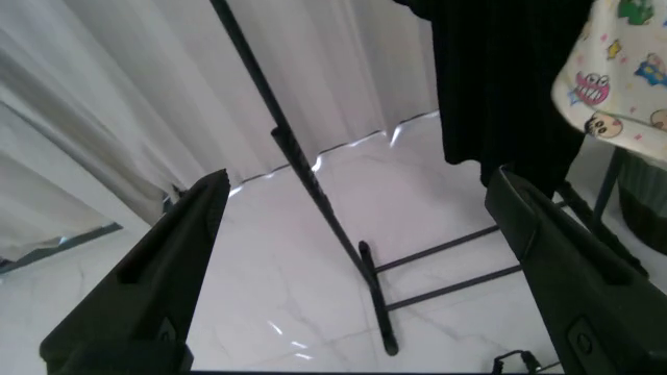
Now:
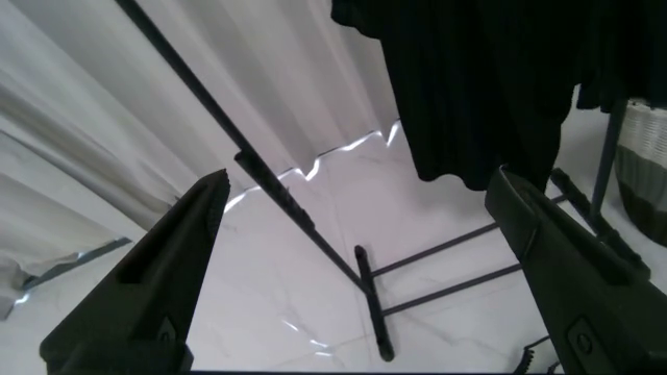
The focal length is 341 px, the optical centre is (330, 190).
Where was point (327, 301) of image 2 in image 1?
[330, 295]
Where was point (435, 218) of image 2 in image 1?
[439, 218]
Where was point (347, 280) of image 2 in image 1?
[350, 276]
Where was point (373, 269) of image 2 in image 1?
[377, 265]
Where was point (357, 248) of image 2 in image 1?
[362, 243]
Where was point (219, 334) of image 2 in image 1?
[215, 326]
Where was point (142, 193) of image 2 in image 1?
[139, 178]
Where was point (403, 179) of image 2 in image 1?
[408, 178]
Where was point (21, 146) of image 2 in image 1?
[18, 118]
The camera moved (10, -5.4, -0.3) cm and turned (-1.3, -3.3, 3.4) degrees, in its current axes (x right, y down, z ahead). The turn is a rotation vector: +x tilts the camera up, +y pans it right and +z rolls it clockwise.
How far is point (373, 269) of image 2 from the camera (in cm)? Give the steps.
In image 1: (377, 265)
Lens distortion: small
Without the rotation = (377, 265) rotated by (1.3, 3.3, -3.4) degrees = (401, 254)
Parallax in x = 401 - 373 = 28 px
Pixels from centre = 401 - 330 = 71 px
Depth = (focal length * move right - pixels from centre * move ahead) / parallax = (341 * 10 - 71 * (-0.3)) / 28 = (3410 - (-21.3)) / 28 = 3431.3 / 28 = 122.5 cm
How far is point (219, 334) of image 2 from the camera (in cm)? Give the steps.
In image 1: (215, 326)
Lens distortion: small
Without the rotation = (215, 326) rotated by (1.3, 3.3, -3.4) degrees = (245, 321)
Parallax in x = 245 - 219 = 26 px
Pixels from centre = 245 - 330 = -85 px
Depth = (focal length * move right - pixels from centre * move ahead) / parallax = (341 * 10 - (-85) * (-0.3)) / 26 = (3410 - 25.5) / 26 = 3384.5 / 26 = 130.2 cm
